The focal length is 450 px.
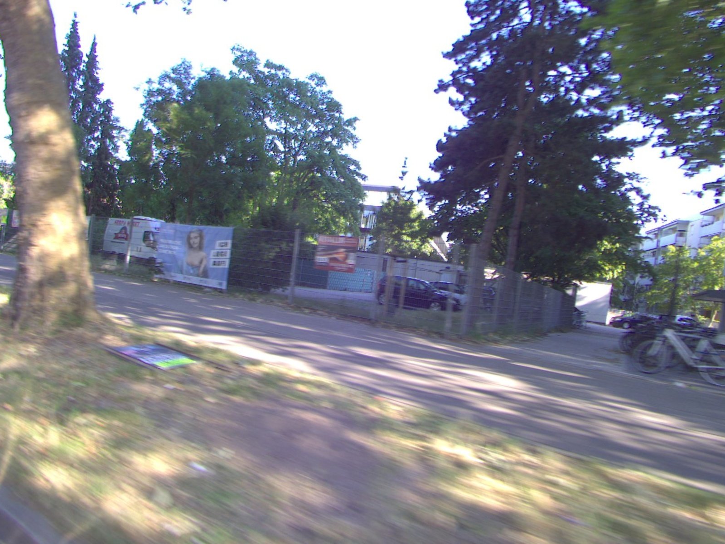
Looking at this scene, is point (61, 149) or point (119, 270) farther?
point (119, 270)

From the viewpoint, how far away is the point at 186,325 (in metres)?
7.38

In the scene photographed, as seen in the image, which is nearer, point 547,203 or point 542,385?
point 542,385

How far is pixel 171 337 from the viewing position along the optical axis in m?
5.85

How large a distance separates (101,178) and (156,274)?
19979 mm

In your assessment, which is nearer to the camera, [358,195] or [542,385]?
[542,385]

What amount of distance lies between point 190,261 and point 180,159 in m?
5.62

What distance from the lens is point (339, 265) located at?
10918 millimetres

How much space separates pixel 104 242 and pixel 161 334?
21.2m

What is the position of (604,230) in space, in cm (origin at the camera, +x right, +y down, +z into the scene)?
(1005, -164, 1885)

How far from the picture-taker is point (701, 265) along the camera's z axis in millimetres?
49467

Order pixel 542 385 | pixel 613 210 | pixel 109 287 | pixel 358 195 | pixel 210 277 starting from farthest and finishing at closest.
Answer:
pixel 358 195 > pixel 613 210 > pixel 210 277 > pixel 109 287 > pixel 542 385

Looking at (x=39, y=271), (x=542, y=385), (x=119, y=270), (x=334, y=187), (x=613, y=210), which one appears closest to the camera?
(x=39, y=271)

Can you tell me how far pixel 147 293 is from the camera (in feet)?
36.6

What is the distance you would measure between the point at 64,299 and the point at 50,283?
233 millimetres

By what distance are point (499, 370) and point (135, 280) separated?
12108mm

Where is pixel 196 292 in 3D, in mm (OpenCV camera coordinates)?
(-4816, 572, 12848)

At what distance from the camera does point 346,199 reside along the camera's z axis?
105 ft

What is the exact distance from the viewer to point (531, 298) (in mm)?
15909

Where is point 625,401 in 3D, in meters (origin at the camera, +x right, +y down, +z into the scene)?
(3.34, 1.59, 5.72)

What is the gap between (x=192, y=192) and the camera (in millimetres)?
18408

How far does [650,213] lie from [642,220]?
0.95m

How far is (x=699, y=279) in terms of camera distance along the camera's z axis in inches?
2198
